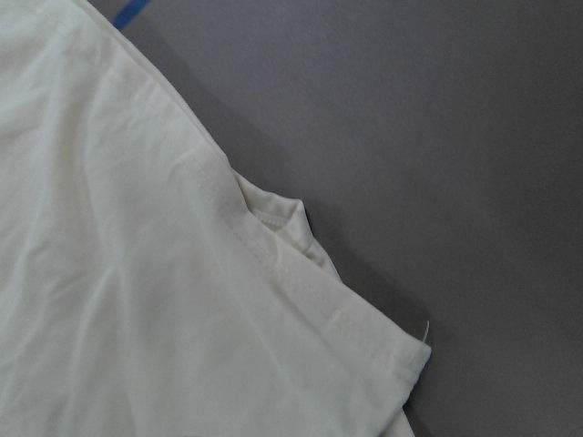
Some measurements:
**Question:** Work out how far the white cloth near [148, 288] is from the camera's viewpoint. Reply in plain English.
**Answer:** It's about 9.4 in away.

